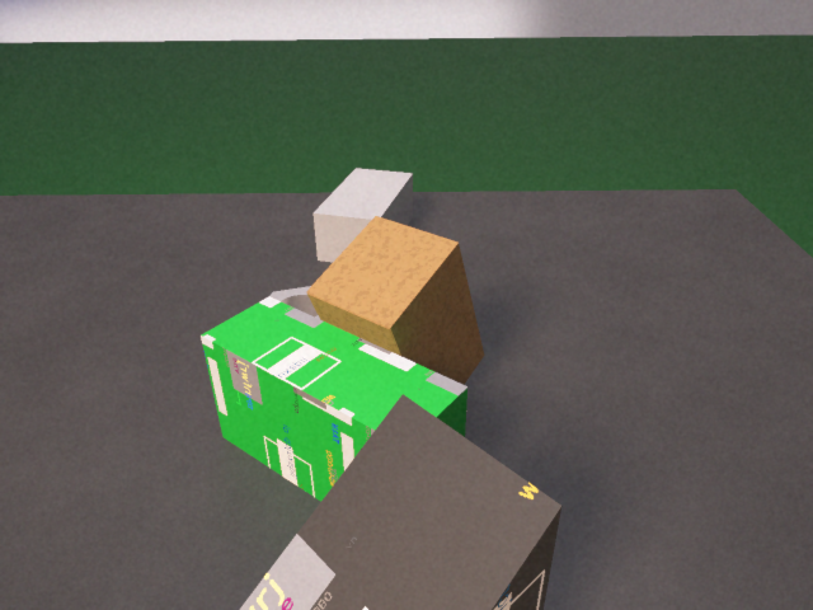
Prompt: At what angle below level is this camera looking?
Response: approx. 32 deg

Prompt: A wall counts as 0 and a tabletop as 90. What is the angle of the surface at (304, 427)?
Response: approx. 0 deg

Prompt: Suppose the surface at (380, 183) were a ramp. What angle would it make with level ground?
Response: approx. 0 deg

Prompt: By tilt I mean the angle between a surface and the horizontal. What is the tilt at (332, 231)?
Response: approx. 90 deg

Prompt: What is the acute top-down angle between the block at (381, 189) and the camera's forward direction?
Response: approx. 16 deg

